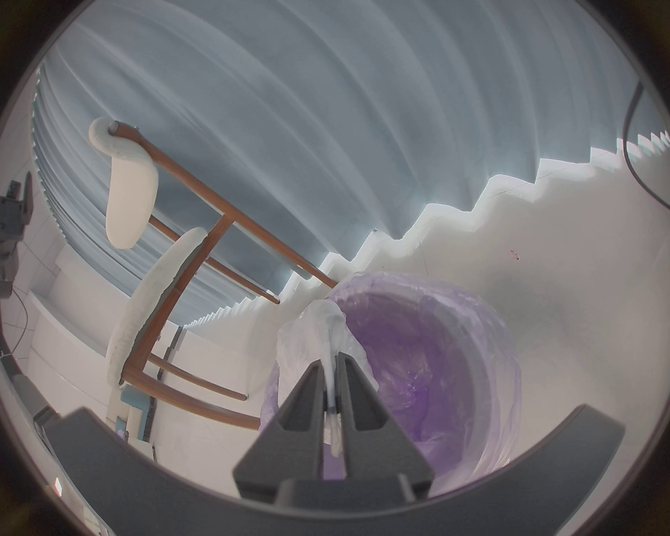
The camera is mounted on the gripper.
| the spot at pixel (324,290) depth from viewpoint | 66 centimetres |
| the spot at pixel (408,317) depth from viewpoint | 16 centimetres |
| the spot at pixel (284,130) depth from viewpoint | 38 centimetres |
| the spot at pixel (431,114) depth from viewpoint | 25 centimetres |
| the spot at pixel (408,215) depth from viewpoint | 47 centimetres |
